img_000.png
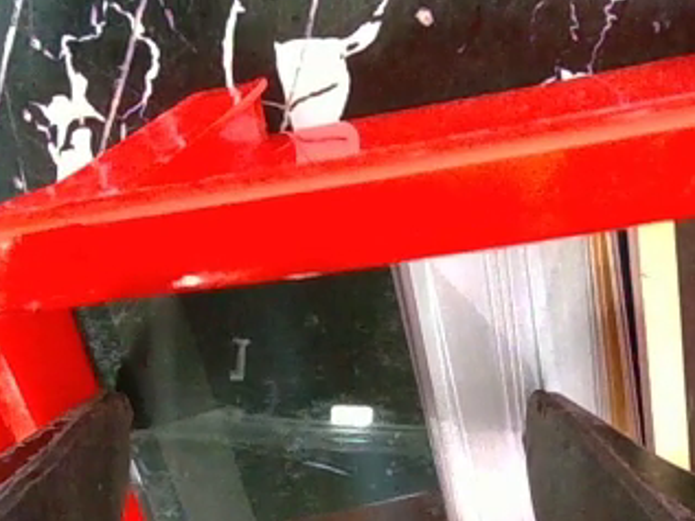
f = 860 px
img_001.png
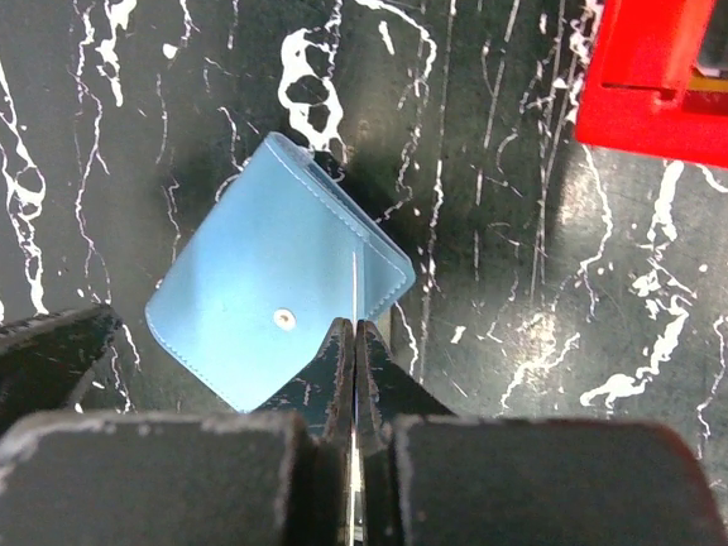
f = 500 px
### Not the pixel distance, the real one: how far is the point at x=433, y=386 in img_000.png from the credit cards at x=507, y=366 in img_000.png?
About 0.5 in apart.

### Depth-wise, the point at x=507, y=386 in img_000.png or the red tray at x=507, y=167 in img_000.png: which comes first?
It's the red tray at x=507, y=167 in img_000.png.

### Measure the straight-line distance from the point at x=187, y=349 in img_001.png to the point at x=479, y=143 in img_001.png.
It's about 5.8 in.

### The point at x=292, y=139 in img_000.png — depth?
That's 6.0 in.

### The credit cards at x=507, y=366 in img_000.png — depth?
Approximately 6.0 in.

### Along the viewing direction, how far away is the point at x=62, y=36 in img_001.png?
Approximately 8.3 in.

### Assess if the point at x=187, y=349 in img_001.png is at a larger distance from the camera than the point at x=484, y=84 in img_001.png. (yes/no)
yes

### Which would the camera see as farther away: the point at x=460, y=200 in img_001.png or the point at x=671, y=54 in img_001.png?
I'd go with the point at x=460, y=200 in img_001.png.

